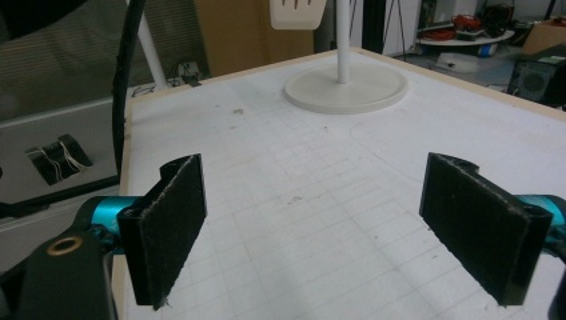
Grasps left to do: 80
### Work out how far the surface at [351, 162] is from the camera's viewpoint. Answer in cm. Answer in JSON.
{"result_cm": 32.3}

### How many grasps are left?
There are 80 grasps left to do.

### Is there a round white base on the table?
Yes, under a white pole

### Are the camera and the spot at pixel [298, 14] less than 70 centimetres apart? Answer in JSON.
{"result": true}

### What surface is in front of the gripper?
A white tabletop with faint grid lines

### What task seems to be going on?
None clear; the gripper is open and empty

